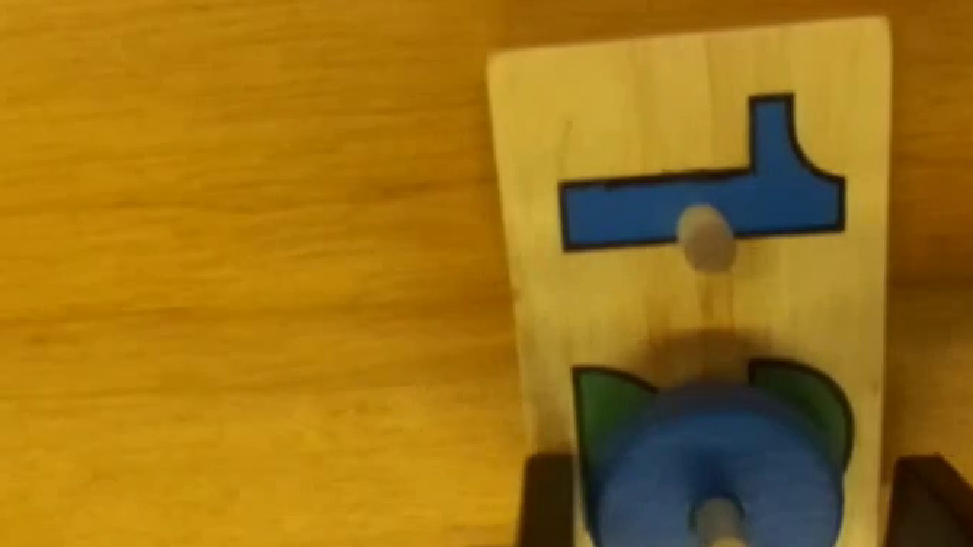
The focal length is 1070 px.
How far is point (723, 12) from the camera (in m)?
0.15
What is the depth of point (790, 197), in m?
0.15
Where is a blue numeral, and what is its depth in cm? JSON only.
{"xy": [780, 195], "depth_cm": 14.9}
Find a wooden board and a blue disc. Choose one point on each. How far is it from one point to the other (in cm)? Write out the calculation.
Wooden board: pixel (630, 313), depth ~ 15.6 cm
Blue disc: pixel (649, 501), depth ~ 15.4 cm
Offset across the image ~ 2.7 cm
Depth offset = 15.6 - 15.4 = 0.2 cm
Straight-line distance = sqrt(offset across the image**2 + depth offset**2) = sqrt(2.7**2 + 0.2**2) = 2.7 cm
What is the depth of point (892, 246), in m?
0.16
